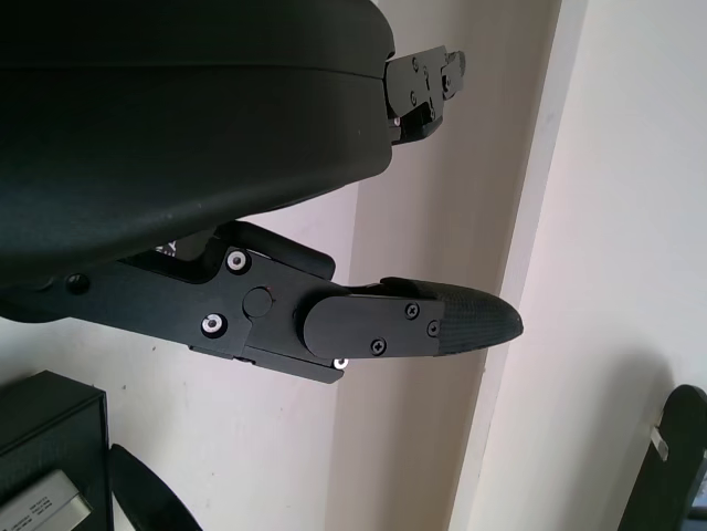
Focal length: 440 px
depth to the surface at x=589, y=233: 38.8cm
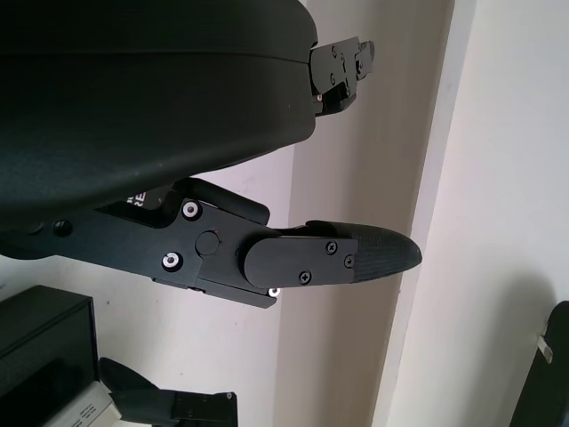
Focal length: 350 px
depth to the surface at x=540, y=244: 40.2cm
